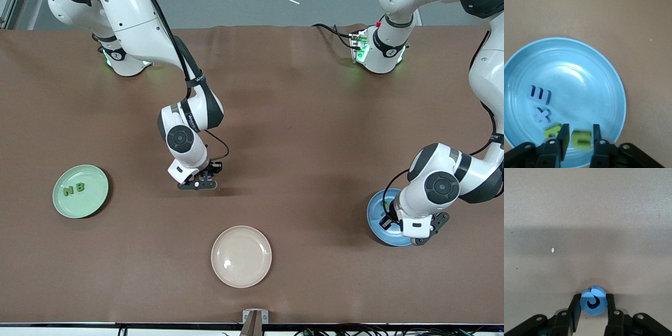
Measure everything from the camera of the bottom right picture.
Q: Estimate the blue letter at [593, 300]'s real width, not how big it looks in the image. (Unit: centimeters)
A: 3.1 cm
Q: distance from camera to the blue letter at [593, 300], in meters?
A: 0.149 m
